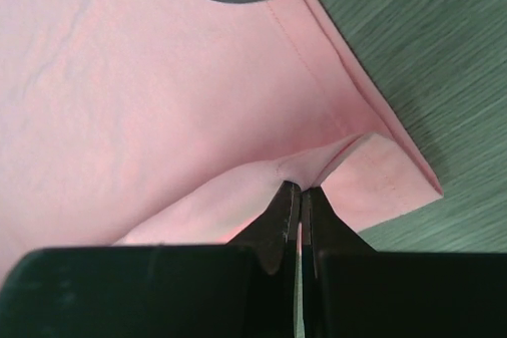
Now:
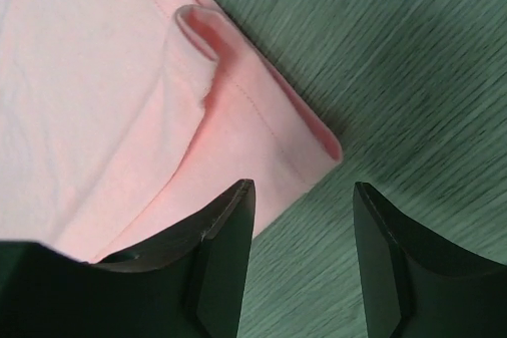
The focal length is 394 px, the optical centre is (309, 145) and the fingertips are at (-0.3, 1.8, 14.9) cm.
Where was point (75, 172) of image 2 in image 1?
[145, 153]
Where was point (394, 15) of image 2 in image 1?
out of view
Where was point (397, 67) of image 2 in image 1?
[499, 126]
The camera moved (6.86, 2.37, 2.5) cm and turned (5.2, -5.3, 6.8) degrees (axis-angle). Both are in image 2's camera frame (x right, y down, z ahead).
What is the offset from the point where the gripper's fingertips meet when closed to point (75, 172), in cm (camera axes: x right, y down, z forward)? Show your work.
In image 1: (145, 153)
Lens distortion: small
Without the rotation = (145, 153) rotated by (-5.2, 5.3, -6.8) degrees = (189, 205)
Shift in x = 189 - 75 = 114 px
Pixels from centre = 189 - 309 = -120 px
Depth = (focal length × move right - pixels from centre × move ahead) / shift = (394 × 6.86 - (-120) × 2.5) / 114 = (2702.84 - (-300)) / 114 = 3002.84 / 114 = 26.3 cm
Right of the camera ≈ -15.8 cm
Down from the camera ≈ 1.8 cm
Offset = (right, down, depth) - fingertips = (-15.8, 1.8, 26.3) - (-0.3, 1.8, 14.9) = (-15.5, 0.0, 11.4) cm
If I closed now, would that point be between the fingertips? no
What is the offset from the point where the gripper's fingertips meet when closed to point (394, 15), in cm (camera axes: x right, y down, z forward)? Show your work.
In image 1: out of view, so can't triangulate
Depth ≈ 13.7 cm
Right of the camera = (x - centre x) × depth / focal length = (394 - 309) × 13.7 / 394 = 3.0 cm
Down from the camera = (y - centre y) × depth / focal length = (15 - 145) × 13.7 / 394 = -4.5 cm
Offset = (right, down, depth) - fingertips = (3.0, -4.5, 13.7) - (-0.3, 1.8, 14.9) = (3.3, -6.3, -1.2) cm
If I closed now, would that point be between the fingertips? no
